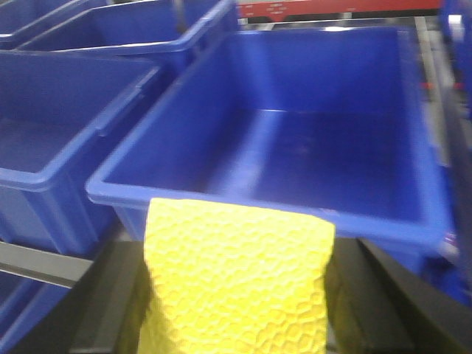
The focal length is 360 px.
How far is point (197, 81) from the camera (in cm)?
62.9
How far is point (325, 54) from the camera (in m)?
0.690
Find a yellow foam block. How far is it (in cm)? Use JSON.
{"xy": [237, 271], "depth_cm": 10.6}
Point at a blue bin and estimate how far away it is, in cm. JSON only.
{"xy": [69, 107], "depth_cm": 77.7}
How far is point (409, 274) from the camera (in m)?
0.089
